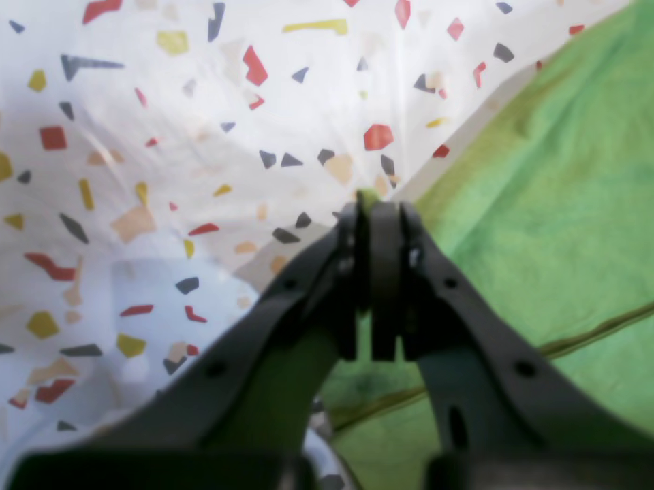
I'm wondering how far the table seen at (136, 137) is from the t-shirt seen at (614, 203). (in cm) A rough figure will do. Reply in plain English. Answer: Just about 24 centimeters.
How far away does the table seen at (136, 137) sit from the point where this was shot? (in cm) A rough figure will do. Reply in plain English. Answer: Approximately 18 centimeters.
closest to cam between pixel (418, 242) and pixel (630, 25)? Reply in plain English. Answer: That would be pixel (418, 242).
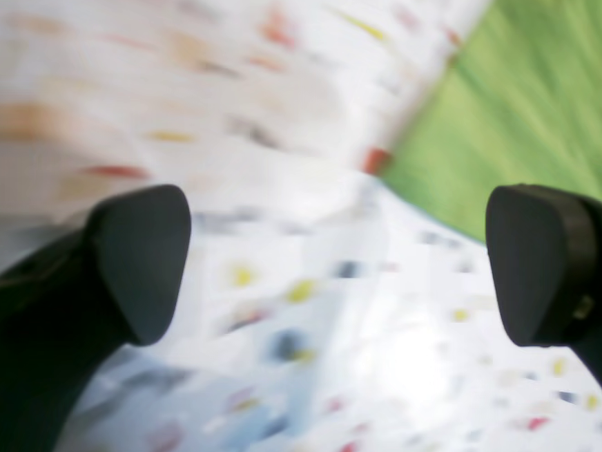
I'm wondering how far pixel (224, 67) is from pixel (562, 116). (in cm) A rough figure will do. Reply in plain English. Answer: Just about 16 centimeters.
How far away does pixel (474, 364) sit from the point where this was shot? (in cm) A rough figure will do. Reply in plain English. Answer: Approximately 18 centimeters.
